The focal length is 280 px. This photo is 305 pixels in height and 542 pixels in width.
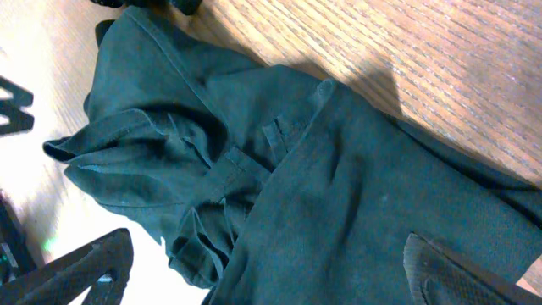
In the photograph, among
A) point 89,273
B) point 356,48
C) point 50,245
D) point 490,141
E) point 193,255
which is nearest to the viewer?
point 89,273

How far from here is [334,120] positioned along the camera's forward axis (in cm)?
19.9

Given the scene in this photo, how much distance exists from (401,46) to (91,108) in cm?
26.8

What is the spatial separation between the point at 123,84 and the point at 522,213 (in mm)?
299

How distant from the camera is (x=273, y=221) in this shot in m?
0.198

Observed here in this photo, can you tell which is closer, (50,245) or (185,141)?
(185,141)

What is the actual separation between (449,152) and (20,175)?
22.02 inches

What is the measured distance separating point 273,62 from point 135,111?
122 millimetres

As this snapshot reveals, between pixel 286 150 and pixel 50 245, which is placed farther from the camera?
pixel 50 245

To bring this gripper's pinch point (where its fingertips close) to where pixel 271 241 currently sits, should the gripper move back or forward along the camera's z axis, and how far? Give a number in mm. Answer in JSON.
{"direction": "forward", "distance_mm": 104}

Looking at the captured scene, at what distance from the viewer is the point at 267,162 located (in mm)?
215

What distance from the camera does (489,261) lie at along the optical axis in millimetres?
172

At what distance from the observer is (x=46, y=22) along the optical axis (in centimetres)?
38.4

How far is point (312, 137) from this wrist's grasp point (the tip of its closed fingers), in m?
0.115

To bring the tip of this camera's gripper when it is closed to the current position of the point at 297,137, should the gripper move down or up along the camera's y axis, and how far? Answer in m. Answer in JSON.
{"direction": "up", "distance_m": 0.045}

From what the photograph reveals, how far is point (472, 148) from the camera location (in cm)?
17.9

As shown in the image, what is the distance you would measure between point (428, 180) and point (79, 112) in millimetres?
401

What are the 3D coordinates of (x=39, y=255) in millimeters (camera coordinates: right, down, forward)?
(-340, 155, 404)

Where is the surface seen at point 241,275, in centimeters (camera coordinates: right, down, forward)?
(-2.0, 9.2, 20.1)

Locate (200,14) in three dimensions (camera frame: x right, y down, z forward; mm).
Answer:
(-67, -134, 270)

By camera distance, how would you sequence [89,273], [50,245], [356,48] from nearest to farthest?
[89,273] < [356,48] < [50,245]

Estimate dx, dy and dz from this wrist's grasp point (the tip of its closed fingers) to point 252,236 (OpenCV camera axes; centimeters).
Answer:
(-1.1, 2.7, 10.4)

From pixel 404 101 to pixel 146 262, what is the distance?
30.6cm

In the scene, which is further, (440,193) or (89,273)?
(440,193)

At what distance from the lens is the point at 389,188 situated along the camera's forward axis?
0.196m

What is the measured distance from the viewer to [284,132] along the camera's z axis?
0.214 meters

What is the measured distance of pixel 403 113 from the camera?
0.642ft
